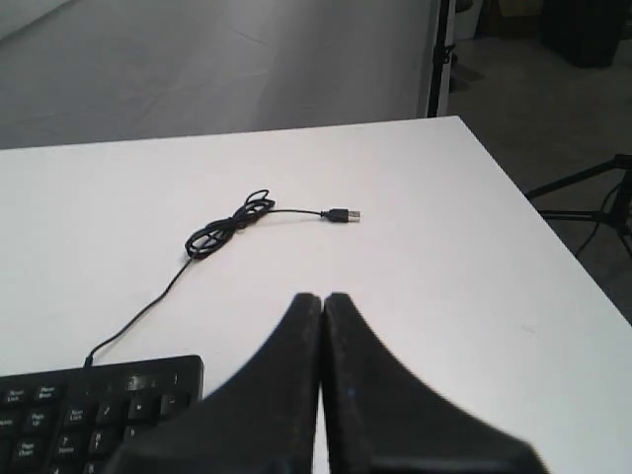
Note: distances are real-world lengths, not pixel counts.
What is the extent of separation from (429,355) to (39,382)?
0.273 m

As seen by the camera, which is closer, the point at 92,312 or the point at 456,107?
the point at 92,312

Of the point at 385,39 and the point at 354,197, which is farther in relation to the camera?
the point at 385,39

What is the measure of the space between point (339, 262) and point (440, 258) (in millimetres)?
96

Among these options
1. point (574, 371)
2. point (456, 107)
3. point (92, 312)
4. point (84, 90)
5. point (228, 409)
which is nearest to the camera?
point (228, 409)

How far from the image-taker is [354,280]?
1.438 feet

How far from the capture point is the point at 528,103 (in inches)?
118.97

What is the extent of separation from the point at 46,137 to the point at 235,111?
0.443 meters

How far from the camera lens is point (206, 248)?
0.471 m

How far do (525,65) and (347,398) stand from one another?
13.071ft

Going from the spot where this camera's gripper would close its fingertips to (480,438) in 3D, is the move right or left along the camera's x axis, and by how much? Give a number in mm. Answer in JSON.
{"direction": "right", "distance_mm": 18}

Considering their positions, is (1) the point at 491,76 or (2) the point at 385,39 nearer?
(2) the point at 385,39

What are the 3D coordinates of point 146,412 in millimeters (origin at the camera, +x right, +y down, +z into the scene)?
(-105, 121, 306)

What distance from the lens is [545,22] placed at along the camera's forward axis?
4069mm

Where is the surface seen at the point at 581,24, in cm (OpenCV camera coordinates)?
(190.6, -138.8, 352.9)

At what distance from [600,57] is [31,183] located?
13.035 feet

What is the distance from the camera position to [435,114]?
1242 millimetres

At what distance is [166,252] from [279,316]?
0.144m

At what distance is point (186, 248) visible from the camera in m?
0.460

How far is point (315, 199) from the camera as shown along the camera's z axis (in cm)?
54.9

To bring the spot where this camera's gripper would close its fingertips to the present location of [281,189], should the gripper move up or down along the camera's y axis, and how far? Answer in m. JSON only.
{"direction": "up", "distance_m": 0.067}

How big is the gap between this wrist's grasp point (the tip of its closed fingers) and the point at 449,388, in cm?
25.9

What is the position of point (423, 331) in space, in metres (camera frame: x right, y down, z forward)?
(0.086, 0.091, 0.389)

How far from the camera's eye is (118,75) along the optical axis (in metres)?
1.108

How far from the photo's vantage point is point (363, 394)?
7.1 cm

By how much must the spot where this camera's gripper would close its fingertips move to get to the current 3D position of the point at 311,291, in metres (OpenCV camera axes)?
(-0.005, 0.032, 0.308)

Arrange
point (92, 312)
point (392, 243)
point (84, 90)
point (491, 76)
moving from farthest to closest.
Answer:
point (491, 76) > point (84, 90) > point (392, 243) > point (92, 312)
